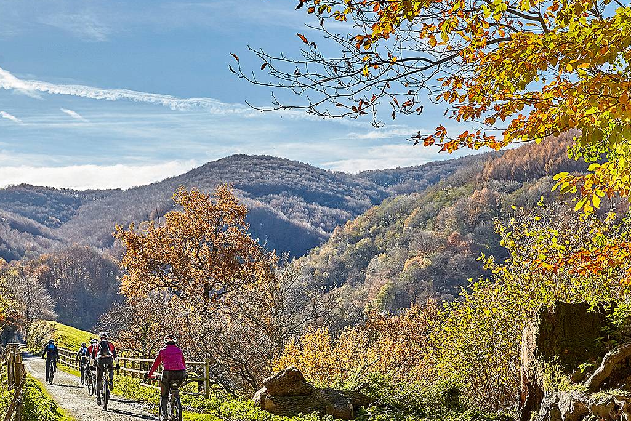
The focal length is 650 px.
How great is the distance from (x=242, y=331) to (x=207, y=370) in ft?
8.18

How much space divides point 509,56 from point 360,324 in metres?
40.0

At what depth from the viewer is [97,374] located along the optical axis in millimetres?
18917

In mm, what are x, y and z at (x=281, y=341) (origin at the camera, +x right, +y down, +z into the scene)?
(-1212, 4593, 22442)

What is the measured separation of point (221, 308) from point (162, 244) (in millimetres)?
7611

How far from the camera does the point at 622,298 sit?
10826mm

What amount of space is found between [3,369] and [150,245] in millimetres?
19270

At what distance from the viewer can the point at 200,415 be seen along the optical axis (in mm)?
15915

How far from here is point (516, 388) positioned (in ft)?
46.3

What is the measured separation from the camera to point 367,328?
41339mm

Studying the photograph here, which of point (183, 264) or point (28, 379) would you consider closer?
point (28, 379)

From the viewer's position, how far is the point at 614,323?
9031 mm

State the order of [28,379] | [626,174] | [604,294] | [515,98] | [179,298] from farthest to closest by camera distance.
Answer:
[179,298], [28,379], [604,294], [626,174], [515,98]

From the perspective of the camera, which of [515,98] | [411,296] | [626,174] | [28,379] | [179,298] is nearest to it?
[515,98]

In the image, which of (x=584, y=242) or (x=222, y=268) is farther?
(x=222, y=268)

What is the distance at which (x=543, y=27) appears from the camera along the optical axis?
16.4 ft

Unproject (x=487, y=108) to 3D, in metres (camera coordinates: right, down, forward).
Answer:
(1.36, -0.80, 5.23)

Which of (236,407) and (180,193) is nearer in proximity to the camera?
(236,407)

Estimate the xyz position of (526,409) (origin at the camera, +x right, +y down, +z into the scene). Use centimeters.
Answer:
(290, 276, 892)

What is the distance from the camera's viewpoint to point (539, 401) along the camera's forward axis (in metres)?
8.87

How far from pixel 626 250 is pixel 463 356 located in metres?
8.21

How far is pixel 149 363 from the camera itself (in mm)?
23410

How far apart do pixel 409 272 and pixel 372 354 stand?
42.8 metres
